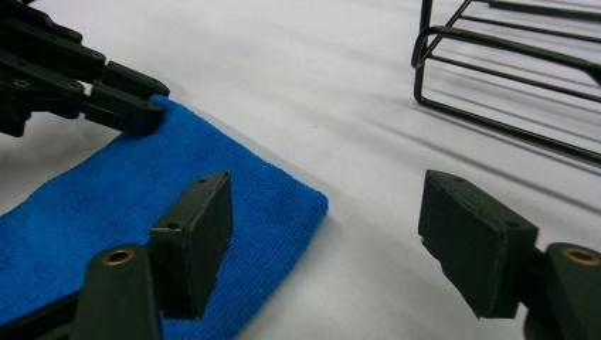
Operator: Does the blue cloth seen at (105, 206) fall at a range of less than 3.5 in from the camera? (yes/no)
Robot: No.
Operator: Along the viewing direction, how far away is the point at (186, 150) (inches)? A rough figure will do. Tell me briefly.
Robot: In camera coordinates, the point at (186, 150) has a depth of 7 in.
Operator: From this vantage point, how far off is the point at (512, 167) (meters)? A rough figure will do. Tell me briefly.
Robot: The range from the camera to the point at (512, 167) is 0.15 m.
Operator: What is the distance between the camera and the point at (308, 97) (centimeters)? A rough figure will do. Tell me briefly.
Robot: Along the camera's viewing axis, the point at (308, 97) is 20 cm out.
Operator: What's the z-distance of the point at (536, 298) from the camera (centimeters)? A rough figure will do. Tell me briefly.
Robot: The point at (536, 298) lies at roughly 6 cm from the camera.
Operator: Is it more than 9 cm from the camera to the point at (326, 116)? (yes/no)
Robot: Yes.
